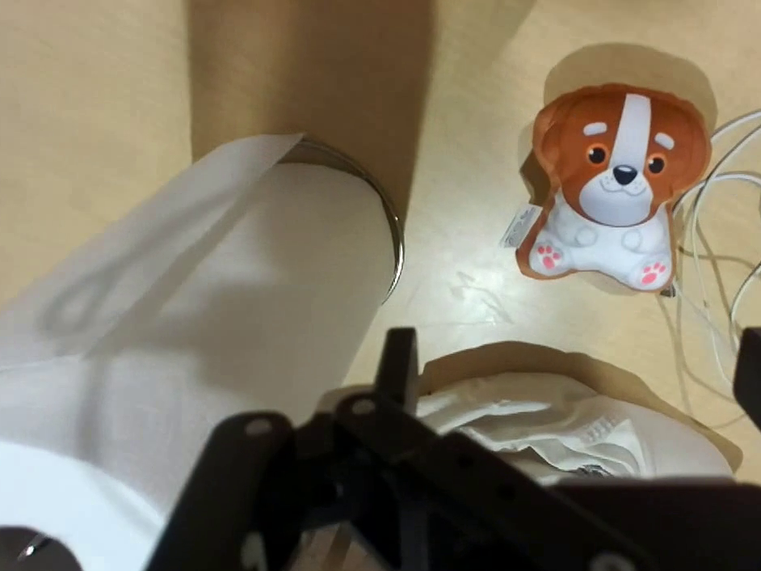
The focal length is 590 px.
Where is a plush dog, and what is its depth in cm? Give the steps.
Location: (622, 142)
Opposite edges: (604, 273), (629, 86)
Span in pixels = √((629 - 604)² + (273 - 86)²) = 189 px
Actual span ≈ 11.3 cm
Depth = focal length × actual span / span in pixels = 590 × 11.3 / 189 = 35.3 cm
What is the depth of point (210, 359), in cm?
23.7
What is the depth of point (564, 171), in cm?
35.2
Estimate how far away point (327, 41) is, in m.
0.389
